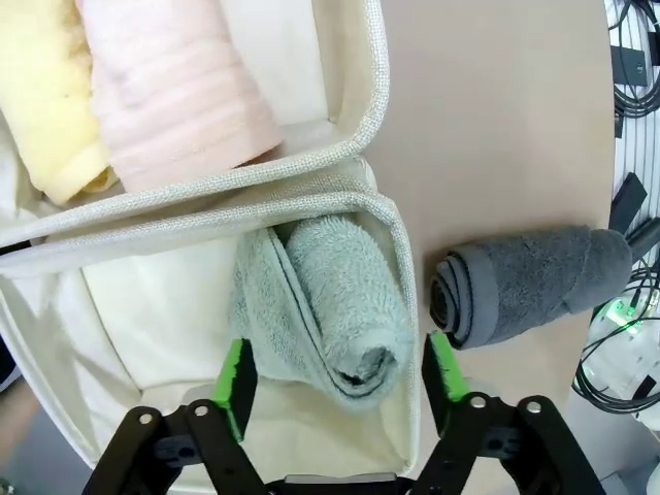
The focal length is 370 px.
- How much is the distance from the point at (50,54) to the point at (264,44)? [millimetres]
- 153 mm
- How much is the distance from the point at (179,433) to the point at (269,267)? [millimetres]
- 99 mm
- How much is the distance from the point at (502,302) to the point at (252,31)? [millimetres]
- 274 mm
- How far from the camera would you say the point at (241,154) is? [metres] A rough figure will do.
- 0.20 m
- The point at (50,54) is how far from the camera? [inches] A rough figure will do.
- 6 in
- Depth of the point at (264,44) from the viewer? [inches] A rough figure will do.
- 10 in
